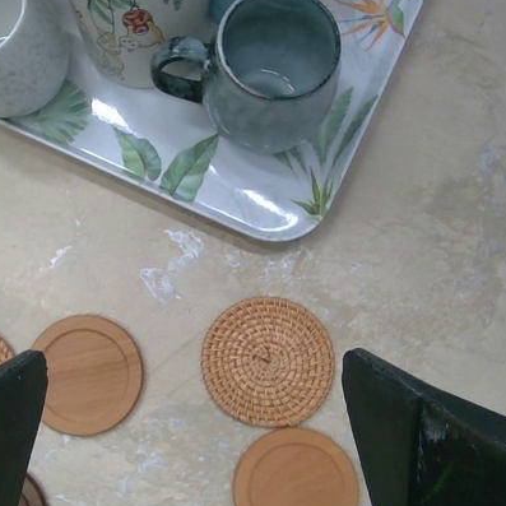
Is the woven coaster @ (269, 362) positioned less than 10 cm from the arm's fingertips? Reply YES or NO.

NO.

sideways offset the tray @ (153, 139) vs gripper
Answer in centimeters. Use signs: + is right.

-3.3

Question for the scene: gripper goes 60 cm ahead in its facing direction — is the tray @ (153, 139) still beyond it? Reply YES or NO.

NO.

